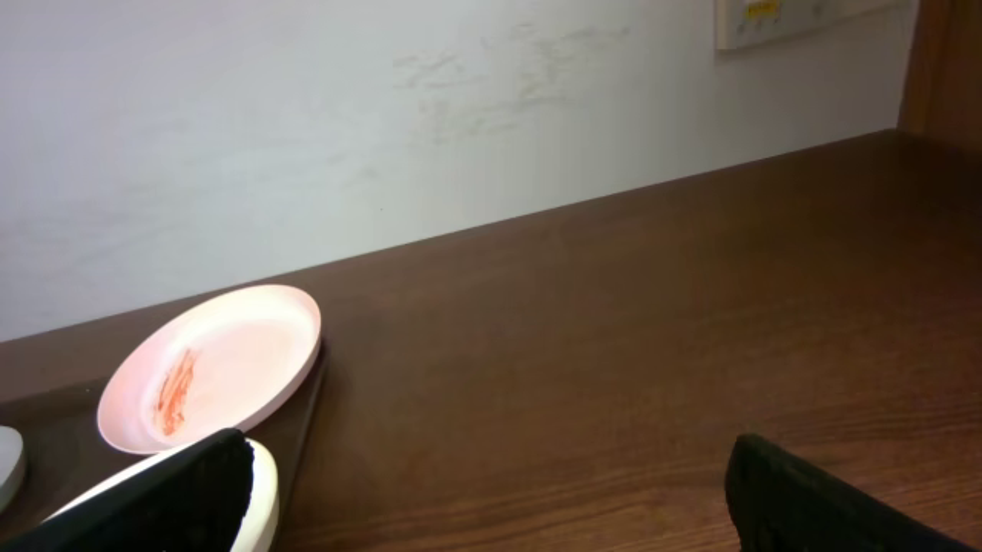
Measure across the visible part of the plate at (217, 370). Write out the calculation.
Physical size ≈ 18.3 cm
Opposite edges: (98, 407), (319, 334)
Size in pixels = √((319 - 98)² + (407 - 334)²) = 233 px
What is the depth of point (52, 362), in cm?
54.9
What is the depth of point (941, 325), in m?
0.322
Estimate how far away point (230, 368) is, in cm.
43.8
